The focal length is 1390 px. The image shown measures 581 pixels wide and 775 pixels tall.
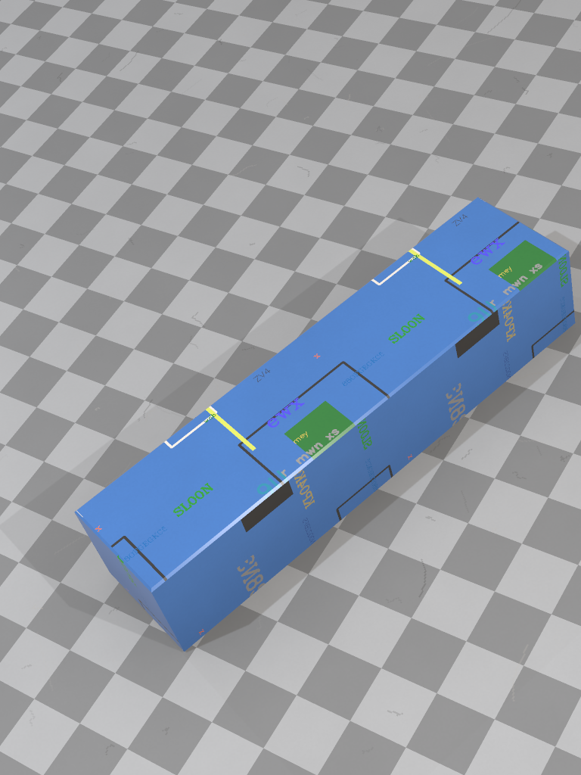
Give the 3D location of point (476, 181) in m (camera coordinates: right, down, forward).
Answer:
(0.076, -0.084, 0.568)

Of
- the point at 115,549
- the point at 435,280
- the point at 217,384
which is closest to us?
the point at 115,549

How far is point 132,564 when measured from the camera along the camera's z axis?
435mm

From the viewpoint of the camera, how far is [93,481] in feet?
1.68

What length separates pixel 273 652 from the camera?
1.474ft

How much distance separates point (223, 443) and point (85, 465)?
8.1 centimetres

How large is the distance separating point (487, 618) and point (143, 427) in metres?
0.15

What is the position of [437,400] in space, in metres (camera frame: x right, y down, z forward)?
(0.050, 0.005, 0.476)

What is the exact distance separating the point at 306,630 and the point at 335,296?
0.15 meters

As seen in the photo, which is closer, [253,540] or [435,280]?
[253,540]

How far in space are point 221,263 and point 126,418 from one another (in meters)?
0.08

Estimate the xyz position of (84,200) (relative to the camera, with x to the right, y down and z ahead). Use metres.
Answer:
(-0.091, -0.083, 0.614)

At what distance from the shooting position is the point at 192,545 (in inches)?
17.09

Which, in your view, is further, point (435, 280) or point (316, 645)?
point (435, 280)

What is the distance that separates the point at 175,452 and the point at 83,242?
16.8 cm

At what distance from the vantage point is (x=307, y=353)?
18.70 inches

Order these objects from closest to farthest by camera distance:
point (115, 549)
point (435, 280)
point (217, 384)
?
point (115, 549)
point (435, 280)
point (217, 384)

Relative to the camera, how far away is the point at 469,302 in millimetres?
474

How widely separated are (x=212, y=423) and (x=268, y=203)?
0.503 feet

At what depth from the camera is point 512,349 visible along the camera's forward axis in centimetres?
49.0

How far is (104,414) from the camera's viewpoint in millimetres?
531

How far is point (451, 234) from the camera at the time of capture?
0.50 m
